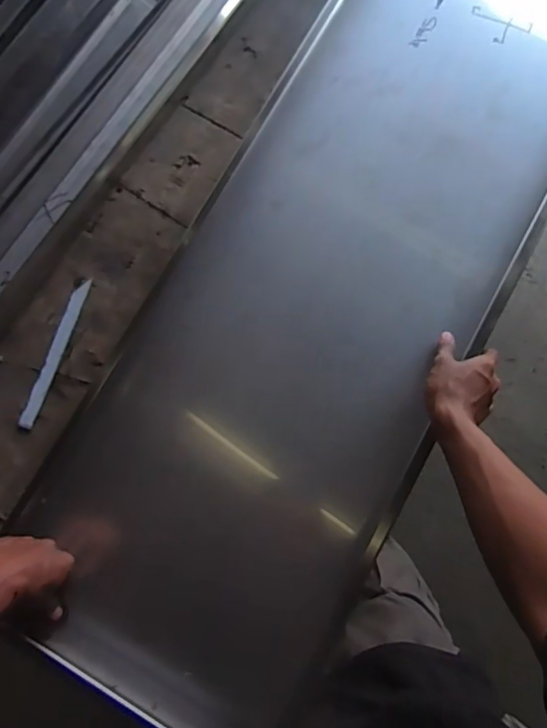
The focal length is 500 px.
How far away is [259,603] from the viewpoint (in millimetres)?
623

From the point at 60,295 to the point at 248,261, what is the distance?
0.872ft

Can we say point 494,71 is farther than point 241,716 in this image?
Yes

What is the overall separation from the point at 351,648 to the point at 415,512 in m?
0.824

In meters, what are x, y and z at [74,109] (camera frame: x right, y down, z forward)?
(-0.280, -0.357, 0.705)

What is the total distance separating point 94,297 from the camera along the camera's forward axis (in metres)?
0.692

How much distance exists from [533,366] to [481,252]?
3.009ft

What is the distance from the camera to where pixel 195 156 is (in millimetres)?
726

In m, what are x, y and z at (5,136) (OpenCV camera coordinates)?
(-0.369, -0.312, 0.688)

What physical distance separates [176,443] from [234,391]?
0.341 feet

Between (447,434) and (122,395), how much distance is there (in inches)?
15.65

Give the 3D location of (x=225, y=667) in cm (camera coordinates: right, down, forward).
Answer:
(-5.9, 37.0, 60.0)

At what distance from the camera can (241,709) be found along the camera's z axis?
579 mm

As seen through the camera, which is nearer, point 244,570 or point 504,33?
point 244,570

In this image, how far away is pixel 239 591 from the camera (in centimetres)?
63.2

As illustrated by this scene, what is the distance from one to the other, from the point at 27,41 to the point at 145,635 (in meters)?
0.832

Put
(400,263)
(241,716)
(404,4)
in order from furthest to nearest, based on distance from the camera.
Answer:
(404,4), (400,263), (241,716)

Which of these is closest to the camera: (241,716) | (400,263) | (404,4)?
(241,716)

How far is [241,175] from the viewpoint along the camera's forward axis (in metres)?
0.671

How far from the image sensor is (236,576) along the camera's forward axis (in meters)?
0.637

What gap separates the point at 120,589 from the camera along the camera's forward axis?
0.628 metres

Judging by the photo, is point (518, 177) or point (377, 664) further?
point (518, 177)

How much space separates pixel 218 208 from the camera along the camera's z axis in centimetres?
66.2
